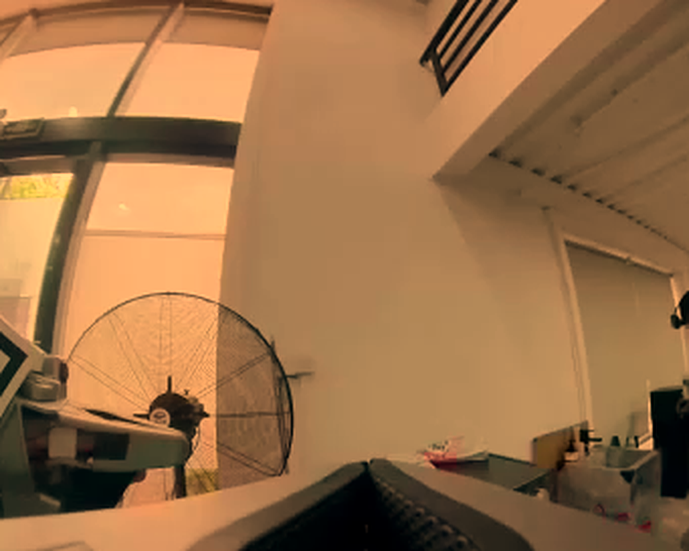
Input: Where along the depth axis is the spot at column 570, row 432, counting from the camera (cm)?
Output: The spot at column 570, row 432 has a depth from the camera of 150 cm.
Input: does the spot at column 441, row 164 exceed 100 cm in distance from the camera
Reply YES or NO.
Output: YES
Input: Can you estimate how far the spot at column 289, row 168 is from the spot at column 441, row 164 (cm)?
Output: Straight-line distance, the spot at column 441, row 164 to the spot at column 289, row 168: 92 cm.
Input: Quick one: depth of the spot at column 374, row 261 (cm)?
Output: Measured from the camera, the spot at column 374, row 261 is 157 cm away.
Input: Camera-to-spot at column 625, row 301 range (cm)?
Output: The image puts the spot at column 625, row 301 at a depth of 247 cm.
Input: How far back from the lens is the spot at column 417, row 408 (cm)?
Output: As far as I can tell, the spot at column 417, row 408 is 136 cm from the camera.
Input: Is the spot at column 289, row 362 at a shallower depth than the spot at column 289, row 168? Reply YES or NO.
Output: YES
